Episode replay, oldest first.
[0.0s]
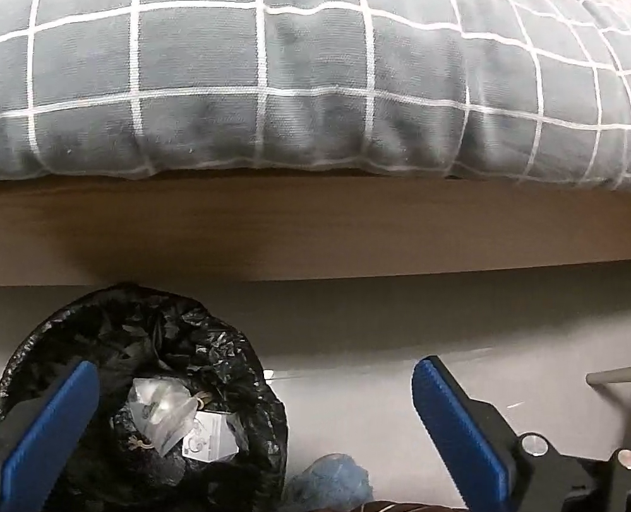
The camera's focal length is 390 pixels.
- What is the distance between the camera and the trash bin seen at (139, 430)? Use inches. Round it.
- 18 in.
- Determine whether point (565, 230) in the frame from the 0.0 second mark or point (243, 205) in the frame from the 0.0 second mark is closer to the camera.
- Point (243, 205) in the frame from the 0.0 second mark.
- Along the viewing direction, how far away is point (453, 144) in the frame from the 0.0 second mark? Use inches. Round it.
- 7 in.
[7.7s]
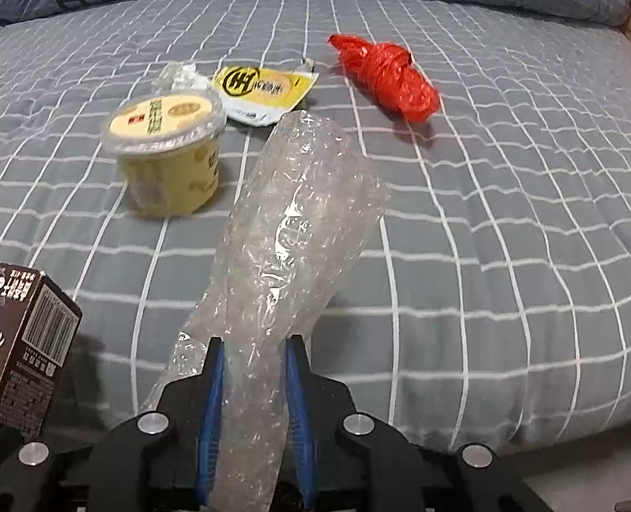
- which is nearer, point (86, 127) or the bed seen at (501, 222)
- The bed seen at (501, 222).
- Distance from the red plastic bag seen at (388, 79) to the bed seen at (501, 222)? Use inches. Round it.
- 6 in.
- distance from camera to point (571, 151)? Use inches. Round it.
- 14 in.
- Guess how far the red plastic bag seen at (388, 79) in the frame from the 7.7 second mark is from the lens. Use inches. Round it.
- 13 in.
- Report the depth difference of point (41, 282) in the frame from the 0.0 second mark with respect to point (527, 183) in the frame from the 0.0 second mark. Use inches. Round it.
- 4 in.
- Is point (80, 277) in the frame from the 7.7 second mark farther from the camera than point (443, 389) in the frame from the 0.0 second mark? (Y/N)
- Y.
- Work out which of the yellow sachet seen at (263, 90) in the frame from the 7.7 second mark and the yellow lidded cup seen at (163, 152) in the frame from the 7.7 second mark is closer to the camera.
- The yellow lidded cup.
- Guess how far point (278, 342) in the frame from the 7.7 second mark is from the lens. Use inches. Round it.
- 4 in.
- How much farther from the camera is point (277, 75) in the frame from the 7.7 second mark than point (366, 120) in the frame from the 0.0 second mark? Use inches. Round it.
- 8 in.
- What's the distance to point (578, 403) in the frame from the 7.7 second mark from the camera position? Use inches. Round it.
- 8 in.
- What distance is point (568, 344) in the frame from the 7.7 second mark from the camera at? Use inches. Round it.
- 9 in.
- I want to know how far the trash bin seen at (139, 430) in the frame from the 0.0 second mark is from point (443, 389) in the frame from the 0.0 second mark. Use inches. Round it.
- 20 in.
